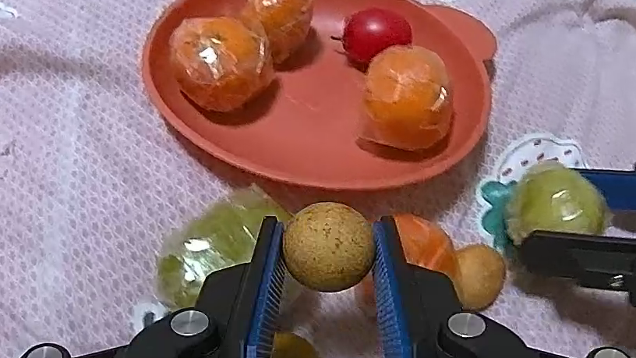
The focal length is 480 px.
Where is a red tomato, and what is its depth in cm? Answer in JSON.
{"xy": [378, 31], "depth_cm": 22.9}
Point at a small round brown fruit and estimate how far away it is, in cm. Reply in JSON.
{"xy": [327, 260], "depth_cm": 10.6}
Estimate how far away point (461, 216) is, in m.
0.20
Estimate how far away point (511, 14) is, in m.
0.27
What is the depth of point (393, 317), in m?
0.08
